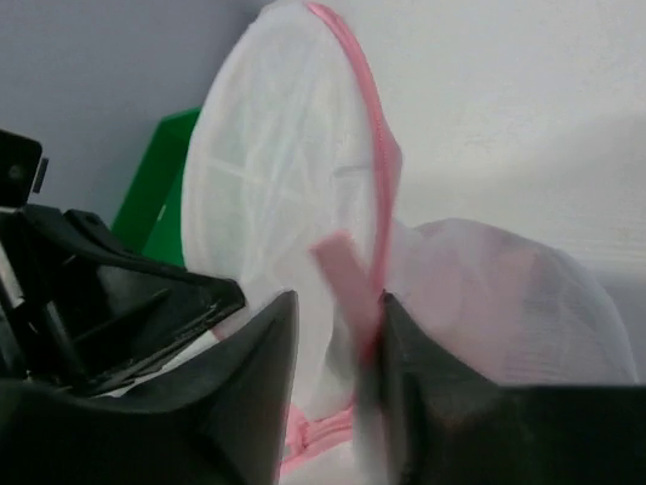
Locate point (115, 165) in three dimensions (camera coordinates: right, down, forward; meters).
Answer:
(-0.320, -0.119, 0.756)

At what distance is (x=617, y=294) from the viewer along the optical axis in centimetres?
24.6

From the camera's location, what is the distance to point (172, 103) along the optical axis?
802 millimetres

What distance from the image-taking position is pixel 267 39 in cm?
18.7

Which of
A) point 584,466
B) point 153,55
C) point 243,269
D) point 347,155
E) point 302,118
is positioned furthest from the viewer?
point 153,55

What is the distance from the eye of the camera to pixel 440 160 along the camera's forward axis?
383 millimetres

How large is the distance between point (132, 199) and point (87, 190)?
0.063 meters

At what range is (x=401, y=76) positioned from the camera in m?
0.463

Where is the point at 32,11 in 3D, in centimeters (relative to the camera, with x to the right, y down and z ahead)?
(-40.0, -31.8, 67.7)

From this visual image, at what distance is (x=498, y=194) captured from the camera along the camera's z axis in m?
0.328

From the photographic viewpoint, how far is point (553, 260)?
26.6cm

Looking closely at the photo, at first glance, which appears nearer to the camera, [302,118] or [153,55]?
[302,118]

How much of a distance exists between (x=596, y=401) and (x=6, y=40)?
0.820 m

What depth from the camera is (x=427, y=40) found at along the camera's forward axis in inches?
18.00

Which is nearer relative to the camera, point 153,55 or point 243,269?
point 243,269

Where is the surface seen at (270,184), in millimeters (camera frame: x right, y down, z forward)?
(-22, -24, 201)

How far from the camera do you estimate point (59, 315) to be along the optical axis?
0.233 metres

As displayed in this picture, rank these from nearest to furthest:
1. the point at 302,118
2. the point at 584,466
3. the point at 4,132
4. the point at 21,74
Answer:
the point at 584,466
the point at 302,118
the point at 4,132
the point at 21,74

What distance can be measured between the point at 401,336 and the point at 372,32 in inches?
19.93

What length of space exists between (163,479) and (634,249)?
0.892ft

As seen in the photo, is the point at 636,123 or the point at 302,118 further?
the point at 636,123

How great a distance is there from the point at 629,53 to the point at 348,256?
11.28 inches

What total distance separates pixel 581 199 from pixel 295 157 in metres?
0.195
